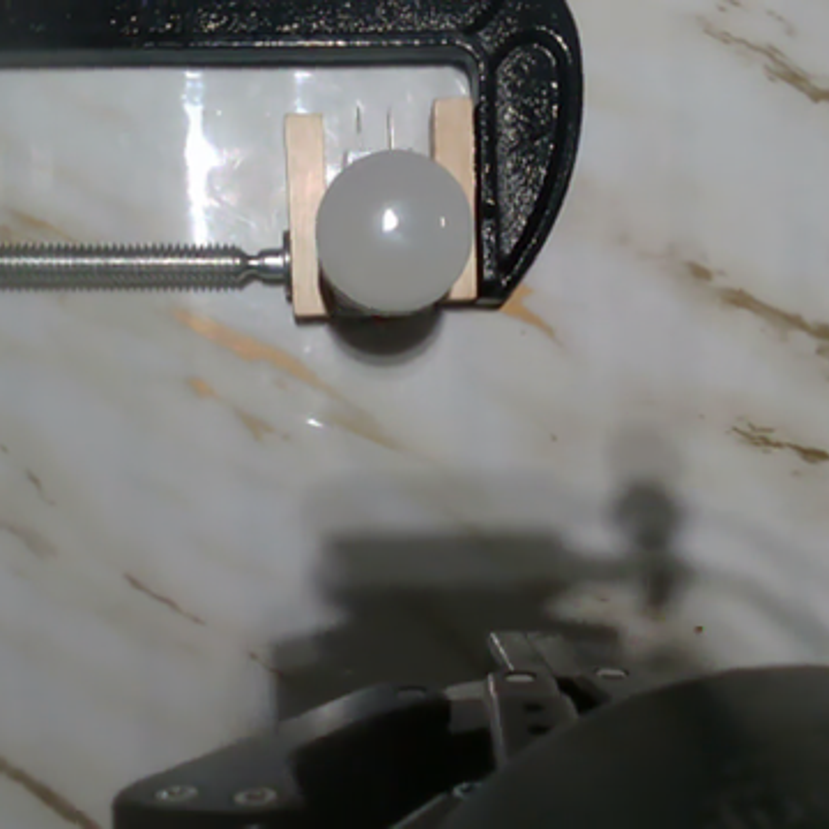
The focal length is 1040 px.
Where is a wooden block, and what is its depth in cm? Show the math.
Location: (305, 125)
Endpoints: (304, 116), (311, 318)
Size in the image = sqrt((311 - 304)^2 + (318 - 116)^2) = 202 px
Real size ≈ 7.6 cm
Depth = focal length * real size / size in the image = 1040 * 7.6 / 202 = 39.1 cm
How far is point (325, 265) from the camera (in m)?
0.311
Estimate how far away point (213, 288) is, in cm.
41.5
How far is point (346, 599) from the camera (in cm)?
42.6
